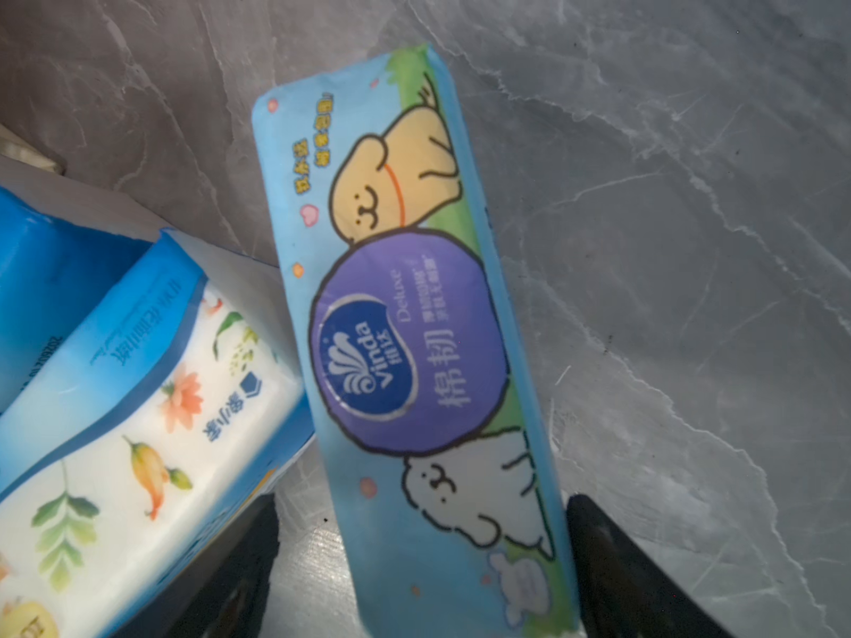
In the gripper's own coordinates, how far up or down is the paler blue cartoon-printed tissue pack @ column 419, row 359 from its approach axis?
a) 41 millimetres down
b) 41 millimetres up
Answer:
b
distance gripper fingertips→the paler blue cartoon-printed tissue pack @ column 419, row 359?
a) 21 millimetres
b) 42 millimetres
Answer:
b
